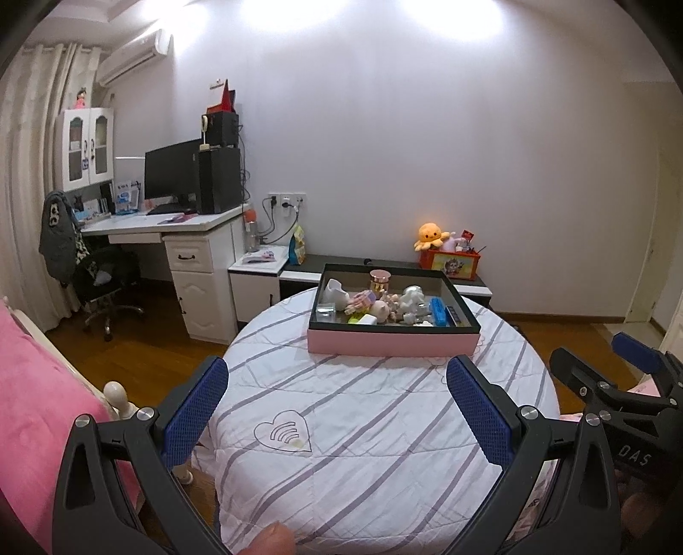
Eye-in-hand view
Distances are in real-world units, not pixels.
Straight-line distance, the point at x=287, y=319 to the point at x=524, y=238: 6 feet.
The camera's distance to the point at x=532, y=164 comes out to 4 feet.
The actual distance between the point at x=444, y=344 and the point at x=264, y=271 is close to 4 feet.
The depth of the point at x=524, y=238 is 5 feet.
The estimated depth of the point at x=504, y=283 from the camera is 5 feet.
